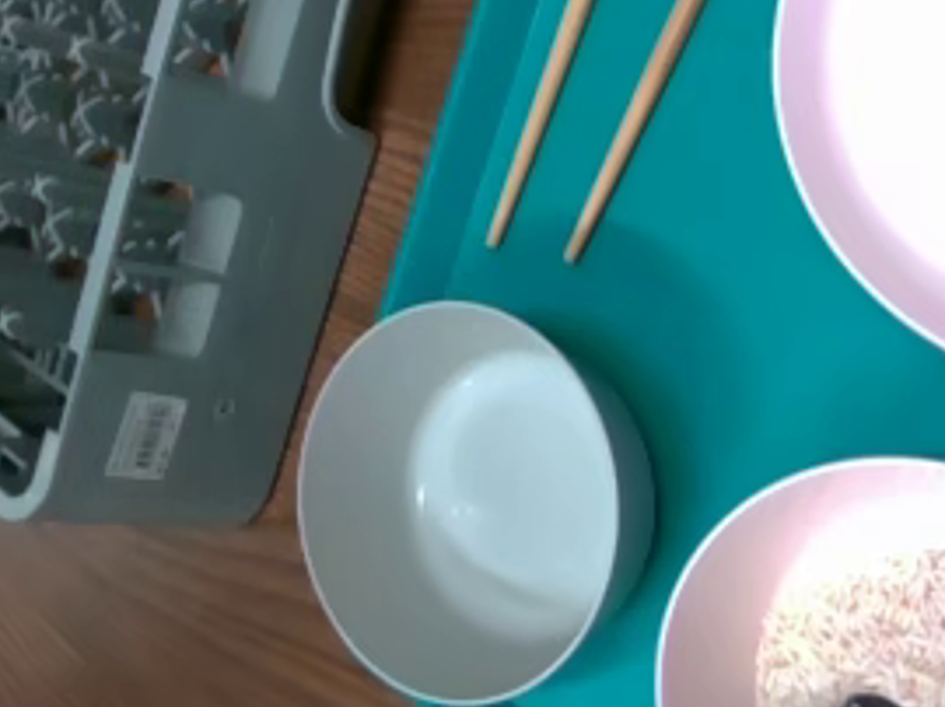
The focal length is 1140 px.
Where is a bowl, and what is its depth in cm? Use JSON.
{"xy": [474, 460], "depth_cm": 38.7}
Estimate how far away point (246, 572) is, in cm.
46.6
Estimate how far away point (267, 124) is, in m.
0.399
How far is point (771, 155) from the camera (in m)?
0.329
